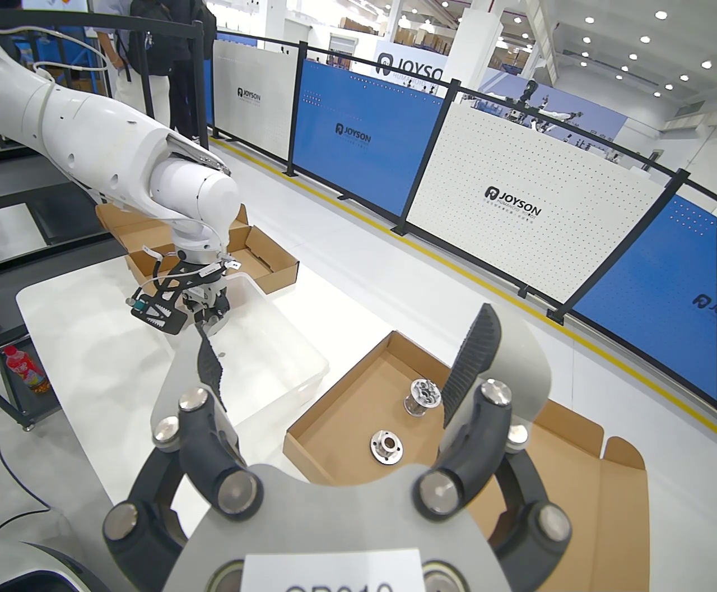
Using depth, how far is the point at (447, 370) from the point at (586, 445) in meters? roughly 0.260 metres
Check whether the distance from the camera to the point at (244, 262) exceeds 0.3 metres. yes
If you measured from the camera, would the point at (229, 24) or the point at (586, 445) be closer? The point at (586, 445), it seems.
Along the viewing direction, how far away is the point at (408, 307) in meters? 1.635 metres.
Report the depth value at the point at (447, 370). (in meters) Maybe 0.540 metres.
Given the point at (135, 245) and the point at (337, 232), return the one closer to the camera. The closer one is the point at (135, 245).
